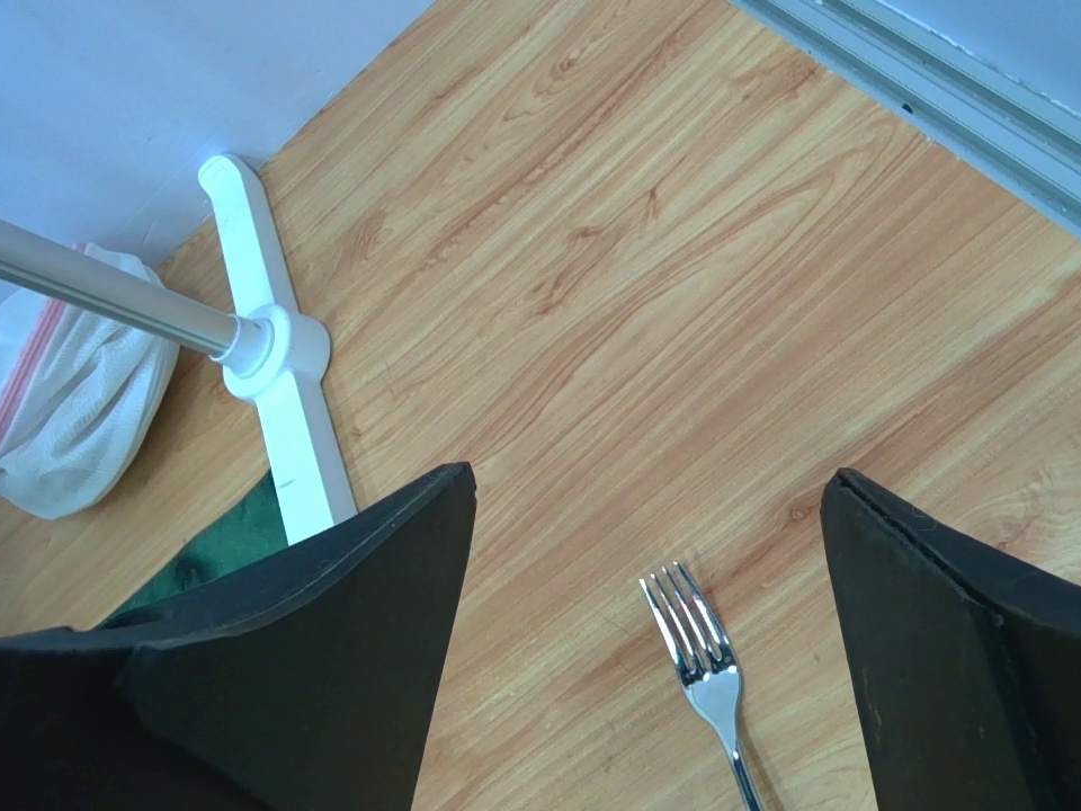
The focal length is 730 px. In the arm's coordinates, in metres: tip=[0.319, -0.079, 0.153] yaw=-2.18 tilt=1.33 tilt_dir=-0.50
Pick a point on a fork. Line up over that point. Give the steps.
Fork: pixel (708, 671)
Going straight down, the gripper lands at: (804, 594)
Gap right in the image ≈ -0.037 m
Gap up in the image ≈ -0.025 m
Image right, in the arm's axes = (cos(yaw), sin(yaw)) = (cos(-2.18), sin(-2.18)) = (-0.572, -0.820)
Image up, in the arm's axes = (-sin(yaw), cos(yaw)) = (0.820, -0.572)
Move = gap right × image right + gap up × image up = -0.037 × (-0.572, -0.820) + (-0.025) × (0.820, -0.572) = (0.001, 0.045) m
Goal = tip + move = (0.319, -0.079) + (0.001, 0.045) = (0.320, -0.034) m
Length of the move = √(0.001² + 0.045²) = 0.045 m
Lined up before the move (within 0.02 m)? 0.045 ≥ 0.02, so no
